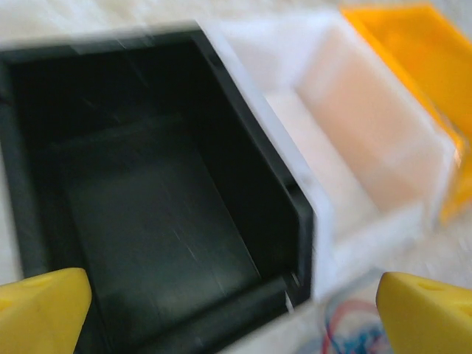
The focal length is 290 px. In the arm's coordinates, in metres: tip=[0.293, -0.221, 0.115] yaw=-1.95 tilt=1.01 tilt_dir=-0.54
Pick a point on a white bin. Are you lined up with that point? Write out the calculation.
White bin: pixel (374, 150)
Where the gripper would land if it went straight down: (200, 309)
Gap right in the picture ≈ 0.130 m
Gap up in the picture ≈ 0.120 m
Picture right, in the arm's axes = (cos(yaw), sin(yaw)) = (cos(-1.95), sin(-1.95)) = (-0.370, -0.929)
Picture up, in the arm's axes = (-sin(yaw), cos(yaw)) = (0.929, -0.370)
Move = gap right × picture right + gap up × picture up = 0.130 × (-0.370, -0.929) + 0.120 × (0.929, -0.370) = (0.063, -0.165) m
Target = tip + move = (0.293, -0.221) + (0.063, -0.165) = (0.356, -0.386) m
Length of the move = √(0.063² + (-0.165)²) = 0.177 m
Lined up (within 0.02 m)? 0.177 ≥ 0.02, so no
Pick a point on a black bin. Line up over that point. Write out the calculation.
Black bin: pixel (150, 182)
Where the gripper would land if it went straight down: (200, 309)
Gap right in the picture ≈ -0.038 m
Gap up in the picture ≈ 0.087 m
Picture right, in the arm's axes = (cos(yaw), sin(yaw)) = (cos(-1.95), sin(-1.95)) = (-0.370, -0.929)
Picture up, in the arm's axes = (-sin(yaw), cos(yaw)) = (0.929, -0.370)
Move = gap right × picture right + gap up × picture up = -0.038 × (-0.370, -0.929) + 0.087 × (0.929, -0.370) = (0.095, 0.003) m
Target = tip + move = (0.293, -0.221) + (0.095, 0.003) = (0.388, -0.218) m
Length of the move = √(0.095² + 0.003²) = 0.095 m
Already lined up (within 0.02 m)? 0.095 ≥ 0.02, so no
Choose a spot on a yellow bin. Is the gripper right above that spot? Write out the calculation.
Yellow bin: pixel (420, 46)
Where the gripper would land if it went straight down: (200, 309)
Gap right in the picture ≈ 0.204 m
Gap up in the picture ≈ 0.247 m
Picture right, in the arm's axes = (cos(yaw), sin(yaw)) = (cos(-1.95), sin(-1.95)) = (-0.370, -0.929)
Picture up, in the arm's axes = (-sin(yaw), cos(yaw)) = (0.929, -0.370)
Move = gap right × picture right + gap up × picture up = 0.204 × (-0.370, -0.929) + 0.247 × (0.929, -0.370) = (0.154, -0.281) m
Target = tip + move = (0.293, -0.221) + (0.154, -0.281) = (0.447, -0.502) m
Length of the move = √(0.154² + (-0.281)²) = 0.320 m
Lined up (within 0.02 m)? 0.320 ≥ 0.02, so no
